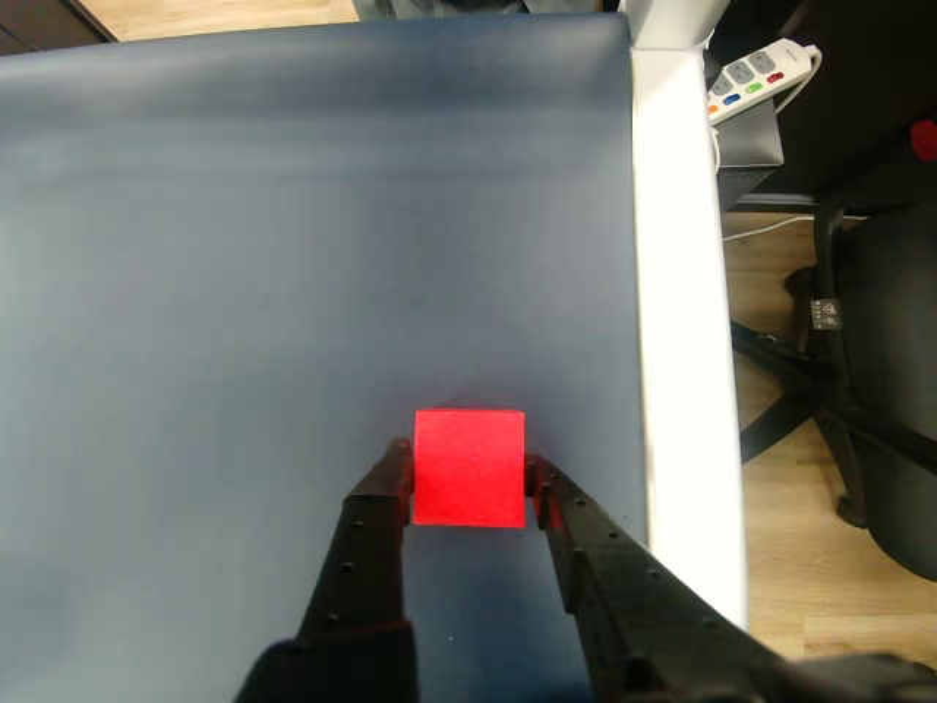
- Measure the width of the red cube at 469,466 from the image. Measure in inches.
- About 1.5 inches
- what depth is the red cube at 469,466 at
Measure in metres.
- About 0.125 metres
